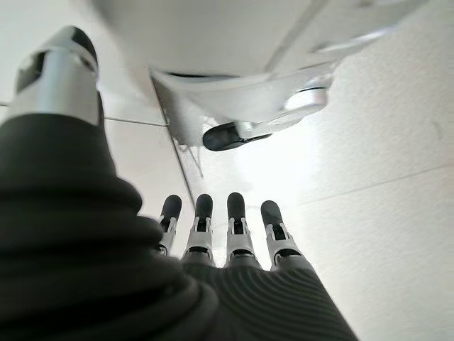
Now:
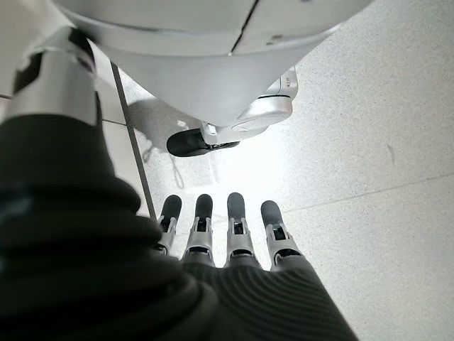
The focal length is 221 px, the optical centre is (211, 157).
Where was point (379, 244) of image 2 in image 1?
[427, 226]
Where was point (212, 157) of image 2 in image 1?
[245, 149]
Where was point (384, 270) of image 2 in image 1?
[432, 252]
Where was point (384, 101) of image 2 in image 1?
[427, 76]
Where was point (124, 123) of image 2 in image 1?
[163, 124]
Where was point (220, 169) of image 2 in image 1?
[254, 160]
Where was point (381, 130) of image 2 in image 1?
[426, 106]
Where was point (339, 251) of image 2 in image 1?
[383, 234]
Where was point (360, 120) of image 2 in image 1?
[402, 98]
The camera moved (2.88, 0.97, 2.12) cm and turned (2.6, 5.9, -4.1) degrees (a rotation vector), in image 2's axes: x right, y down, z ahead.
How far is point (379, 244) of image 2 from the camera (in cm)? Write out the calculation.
Same point in image 1: (427, 226)
Lens distortion: too large to triangulate
Estimated depth ≈ 61.6 cm
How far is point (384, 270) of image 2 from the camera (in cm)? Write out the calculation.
Same point in image 1: (432, 252)
Lens distortion: too large to triangulate
Estimated depth ≈ 61.8 cm
